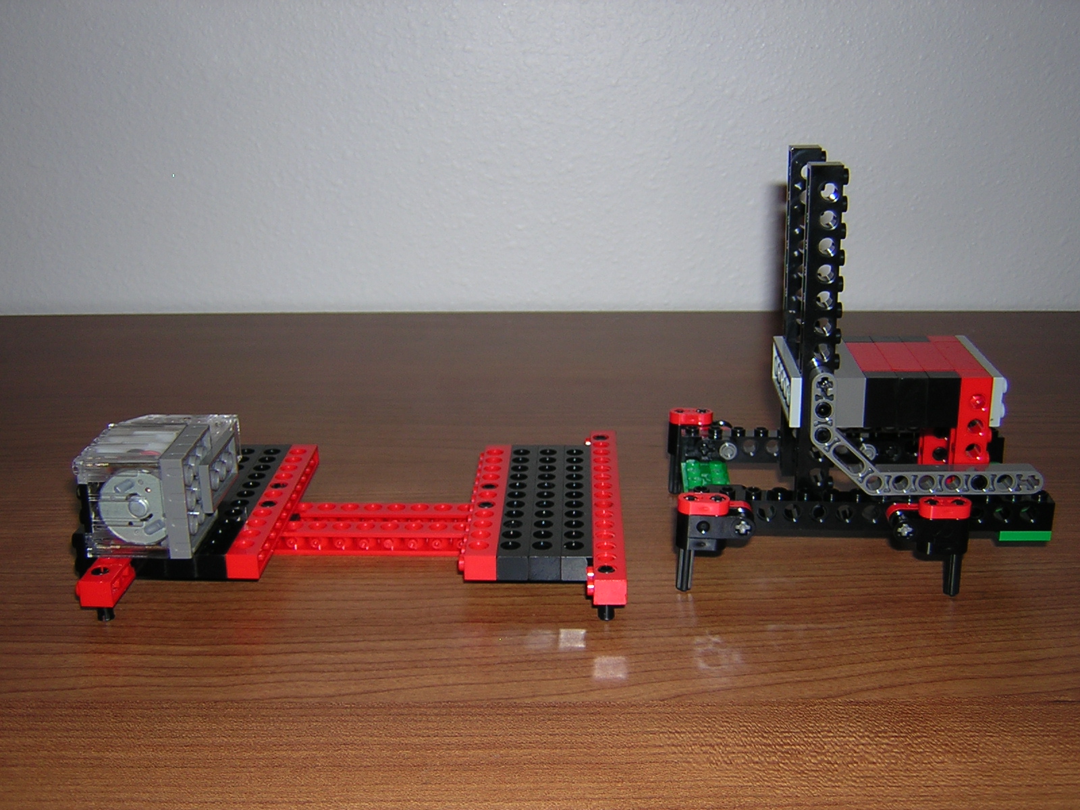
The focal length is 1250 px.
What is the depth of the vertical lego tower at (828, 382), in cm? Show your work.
Edges: (817, 144), (817, 535)
Actual span ≈ 12.6 cm
Span in pixels = 535 - 144 = 391 px
Distance = focal length · actual span / span in pixels = 1250 · 12.6 / 391 = 40.3 cm
